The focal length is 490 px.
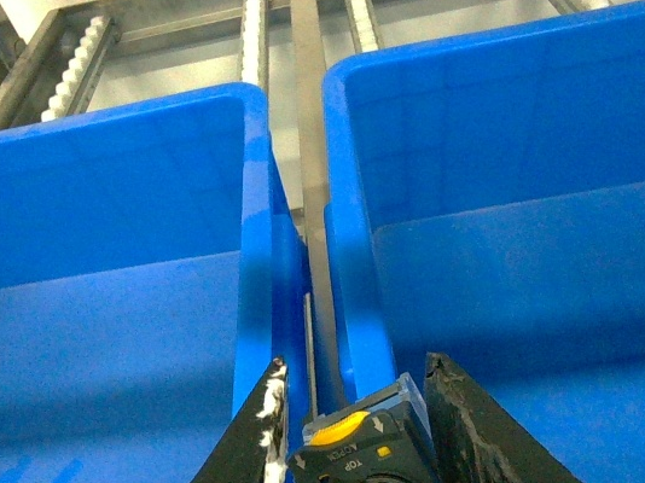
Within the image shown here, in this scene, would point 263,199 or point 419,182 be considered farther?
point 419,182

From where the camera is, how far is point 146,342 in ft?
1.31

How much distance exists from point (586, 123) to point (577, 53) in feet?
0.21

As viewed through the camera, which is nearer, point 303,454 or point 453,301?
point 303,454

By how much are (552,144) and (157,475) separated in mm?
378

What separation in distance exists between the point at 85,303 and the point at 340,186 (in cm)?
29.9

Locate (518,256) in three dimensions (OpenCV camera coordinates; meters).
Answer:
(0.158, 0.013, 0.391)

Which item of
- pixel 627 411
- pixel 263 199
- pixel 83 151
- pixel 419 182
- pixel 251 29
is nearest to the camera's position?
pixel 263 199

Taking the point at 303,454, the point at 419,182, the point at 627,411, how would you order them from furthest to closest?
the point at 419,182
the point at 627,411
the point at 303,454

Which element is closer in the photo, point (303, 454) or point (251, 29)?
point (303, 454)

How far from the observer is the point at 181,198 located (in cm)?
38.1

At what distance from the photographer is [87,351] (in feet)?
1.32

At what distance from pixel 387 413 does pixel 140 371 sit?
1.123ft

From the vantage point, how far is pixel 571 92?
1.106 feet

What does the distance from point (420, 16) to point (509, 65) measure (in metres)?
0.65

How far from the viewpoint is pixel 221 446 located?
7.2 cm

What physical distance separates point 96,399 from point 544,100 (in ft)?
1.32

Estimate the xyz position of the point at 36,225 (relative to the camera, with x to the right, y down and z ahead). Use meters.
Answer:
(-0.235, -0.013, 0.396)

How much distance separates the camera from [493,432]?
2.90 inches

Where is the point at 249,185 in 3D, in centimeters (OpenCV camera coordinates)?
(-4.0, -3.0, 26.6)

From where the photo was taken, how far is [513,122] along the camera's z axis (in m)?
0.35

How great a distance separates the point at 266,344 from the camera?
0.656 feet

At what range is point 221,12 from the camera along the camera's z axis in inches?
34.85
